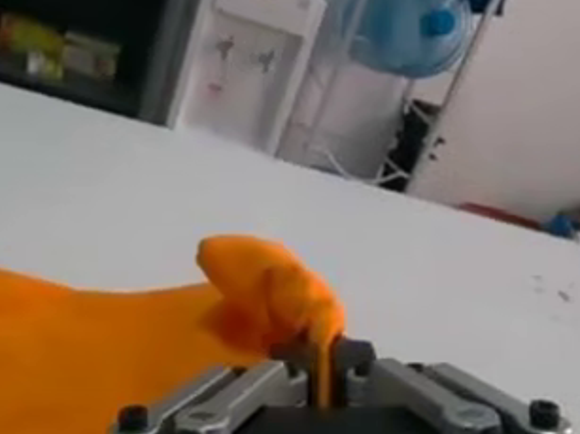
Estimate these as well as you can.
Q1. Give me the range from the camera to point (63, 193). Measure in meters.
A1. Somewhere near 0.44 m.

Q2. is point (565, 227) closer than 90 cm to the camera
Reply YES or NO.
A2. NO

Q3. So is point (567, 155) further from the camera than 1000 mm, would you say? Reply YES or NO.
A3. YES

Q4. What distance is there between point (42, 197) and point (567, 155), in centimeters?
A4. ~216 cm

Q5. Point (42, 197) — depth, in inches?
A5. The depth is 17 in.

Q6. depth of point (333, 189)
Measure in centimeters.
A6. Its depth is about 62 cm.

